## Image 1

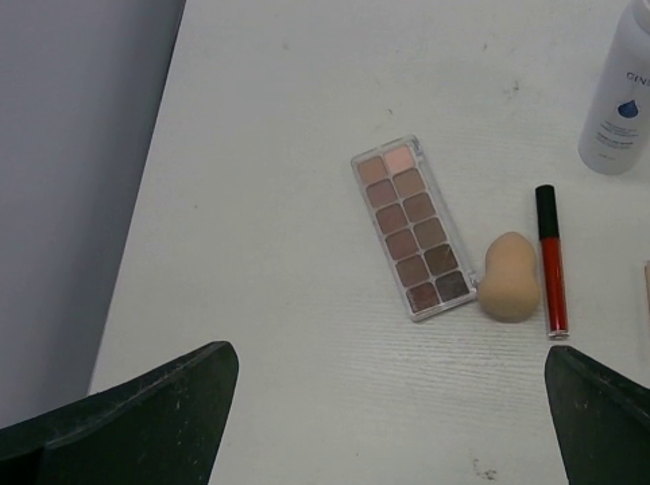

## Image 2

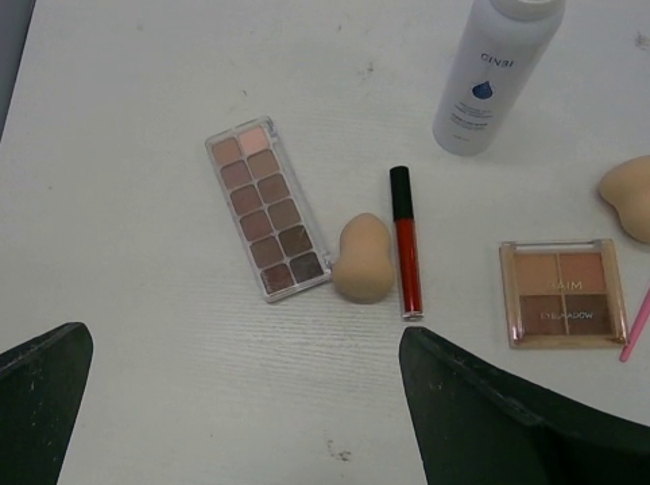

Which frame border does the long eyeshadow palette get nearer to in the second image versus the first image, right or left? left
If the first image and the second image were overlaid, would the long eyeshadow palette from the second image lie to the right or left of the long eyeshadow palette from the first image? left
